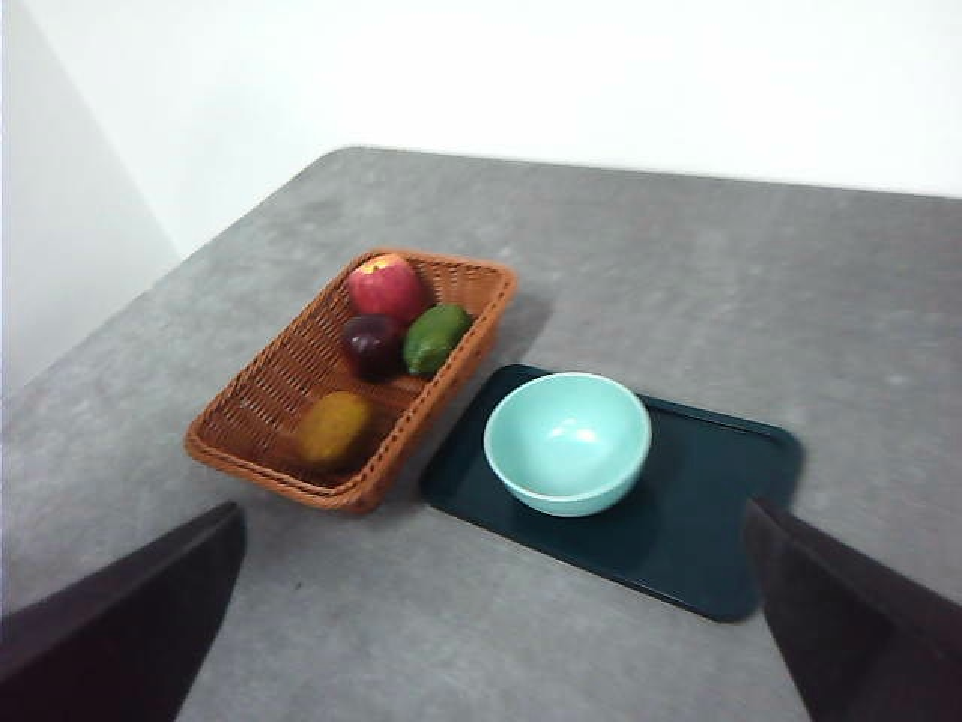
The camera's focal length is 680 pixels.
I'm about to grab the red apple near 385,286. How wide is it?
I'd say 2.6 inches.
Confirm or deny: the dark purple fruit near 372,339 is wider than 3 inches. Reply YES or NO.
NO
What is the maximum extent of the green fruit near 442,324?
Estimated 2.9 inches.
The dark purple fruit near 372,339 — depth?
Its depth is about 23.9 inches.
